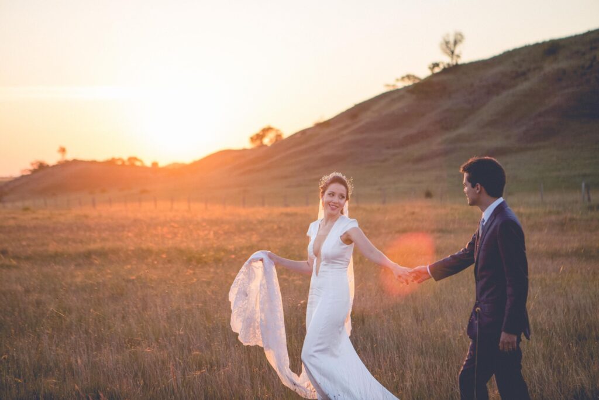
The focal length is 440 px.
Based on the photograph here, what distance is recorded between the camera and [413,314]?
23.0 feet

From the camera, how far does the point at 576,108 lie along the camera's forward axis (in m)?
70.8

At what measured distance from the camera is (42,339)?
248 inches

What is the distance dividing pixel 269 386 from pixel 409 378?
5.15ft

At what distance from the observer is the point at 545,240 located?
536 inches

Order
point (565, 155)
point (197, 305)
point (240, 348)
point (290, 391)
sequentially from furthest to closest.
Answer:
point (565, 155) > point (197, 305) > point (240, 348) > point (290, 391)

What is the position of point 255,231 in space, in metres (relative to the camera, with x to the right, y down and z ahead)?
(-1.91, 1.38, 19.25)

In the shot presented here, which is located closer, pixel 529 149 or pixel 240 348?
pixel 240 348

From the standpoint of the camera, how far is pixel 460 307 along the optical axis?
738 centimetres

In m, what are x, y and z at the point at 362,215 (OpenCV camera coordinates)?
(3.37, 0.84, 23.39)

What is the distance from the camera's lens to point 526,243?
13.5m

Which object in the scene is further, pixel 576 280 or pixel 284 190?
pixel 284 190

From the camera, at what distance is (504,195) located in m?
38.3

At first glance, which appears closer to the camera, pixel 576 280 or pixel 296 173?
pixel 576 280

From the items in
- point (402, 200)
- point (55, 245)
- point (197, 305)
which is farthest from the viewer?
point (402, 200)

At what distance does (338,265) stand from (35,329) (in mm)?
5179

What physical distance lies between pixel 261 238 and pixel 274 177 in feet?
187

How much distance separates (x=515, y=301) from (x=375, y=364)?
7.93 ft

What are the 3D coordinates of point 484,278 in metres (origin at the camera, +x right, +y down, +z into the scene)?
(1.53, 0.65, 3.64)

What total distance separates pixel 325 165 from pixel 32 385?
72089mm

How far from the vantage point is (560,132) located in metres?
65.0

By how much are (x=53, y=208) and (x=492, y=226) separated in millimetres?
53239

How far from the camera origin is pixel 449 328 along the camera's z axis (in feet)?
20.9
